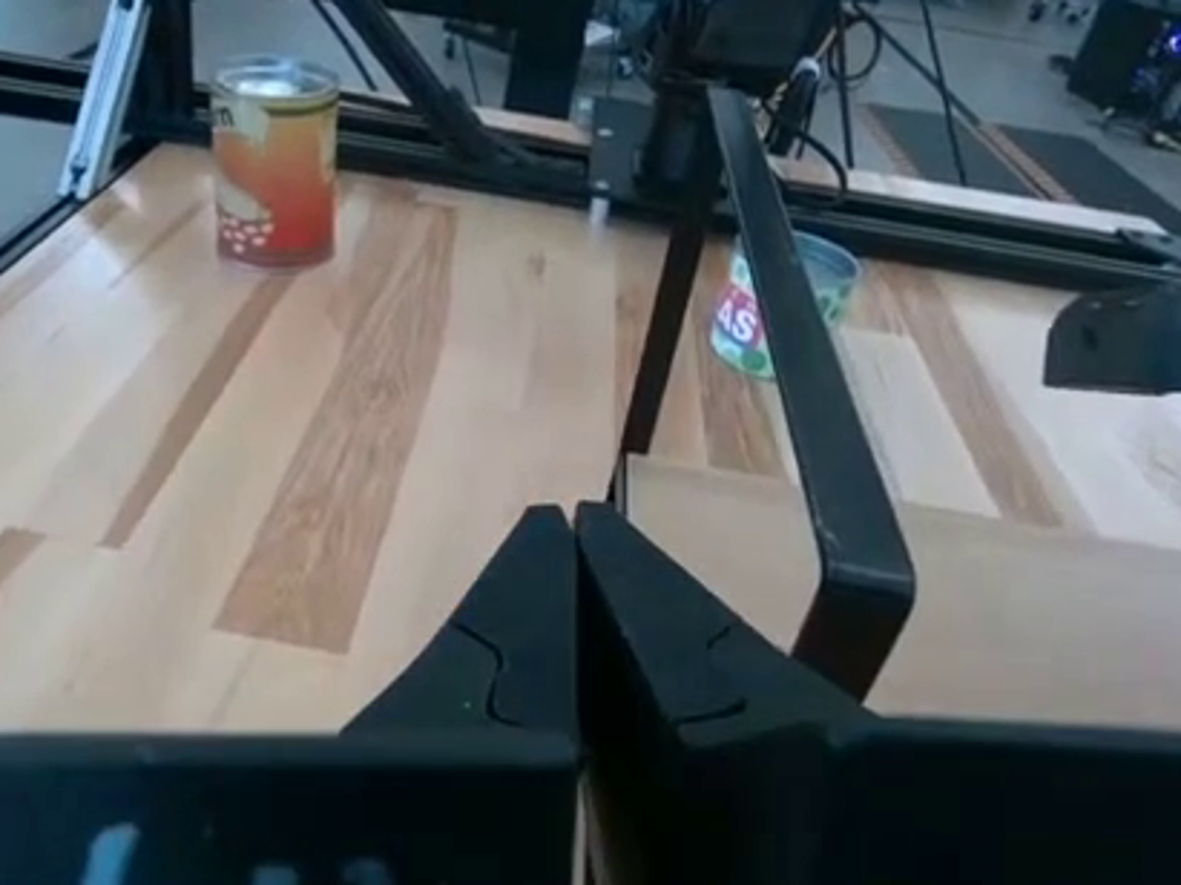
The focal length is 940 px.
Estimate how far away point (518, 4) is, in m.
1.032
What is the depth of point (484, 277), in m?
0.550
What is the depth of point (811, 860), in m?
0.044
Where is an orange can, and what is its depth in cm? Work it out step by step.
Location: (271, 93)
Opposite edges: (274, 58), (274, 265)
Span in pixels = 265 - 58 = 207 px
Real span ≈ 11.1 cm
Distance = focal length * real span / span in pixels = 940 * 11.1 / 207 = 50.4 cm
